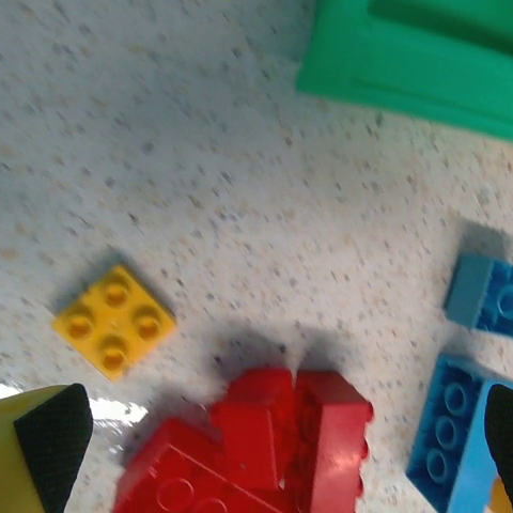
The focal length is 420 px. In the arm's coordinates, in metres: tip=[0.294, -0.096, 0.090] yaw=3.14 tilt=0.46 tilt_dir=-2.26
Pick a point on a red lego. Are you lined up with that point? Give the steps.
Red lego: pixel (332, 414)
Where the gripper would land: (229, 317)
Error right in the image ≈ 0.032 m
Error up in the image ≈ -0.030 m
Image right, in the arm's axes = (cos(yaw), sin(yaw)) = (cos(3.14), sin(3.14)) = (-1.000, 0.002)
Image up, in the arm's axes = (-sin(yaw), cos(yaw)) = (-0.002, -1.000)
Move = error right × image right + error up × image up = 0.032 × (-1.000, 0.002) + (-0.030) × (-0.002, -1.000) = (-0.032, 0.030) m
Goal = tip + move = (0.294, -0.096) + (-0.032, 0.030) = (0.262, -0.066) m
Distance to move = √((-0.032)² + 0.030²) = 0.044 m
Lined up (within 0.02 m)? 0.044 ≥ 0.02, so no
